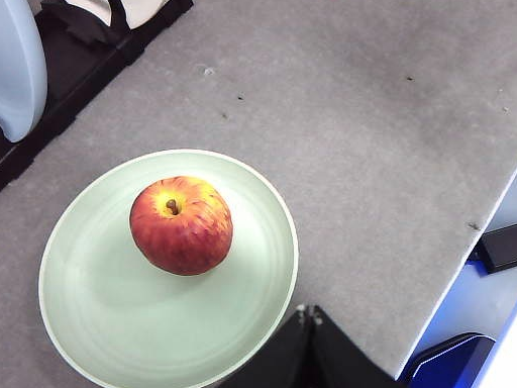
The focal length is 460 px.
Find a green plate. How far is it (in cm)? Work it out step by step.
Pixel: (147, 331)
Edges: (73, 367), (263, 177)
Apparent size = √((263 − 73)² + (367 − 177)²) = 269 px
Physical size ≈ 20.0 cm
Depth = focal length × physical size ÷ apparent size = 460 × 20.0 ÷ 269 = 34.2 cm
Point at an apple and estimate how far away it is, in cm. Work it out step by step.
Pixel: (179, 217)
Edges: (133, 236), (230, 216)
Apparent size = √((230 − 133)² + (236 − 216)²) = 99 px
Physical size ≈ 6.7 cm
Depth = focal length × physical size ÷ apparent size = 460 × 6.7 ÷ 99 = 31.1 cm
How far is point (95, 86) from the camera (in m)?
0.45
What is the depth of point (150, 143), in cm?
43.1
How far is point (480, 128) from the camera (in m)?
0.42
